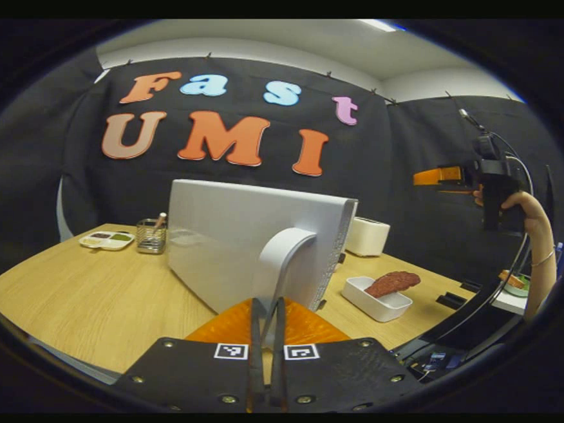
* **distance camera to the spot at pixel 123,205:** 75 cm
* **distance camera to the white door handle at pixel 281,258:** 13 cm
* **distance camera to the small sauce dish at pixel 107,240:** 47 cm
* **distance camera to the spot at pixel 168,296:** 31 cm
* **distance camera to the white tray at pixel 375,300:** 31 cm
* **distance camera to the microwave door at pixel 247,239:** 19 cm
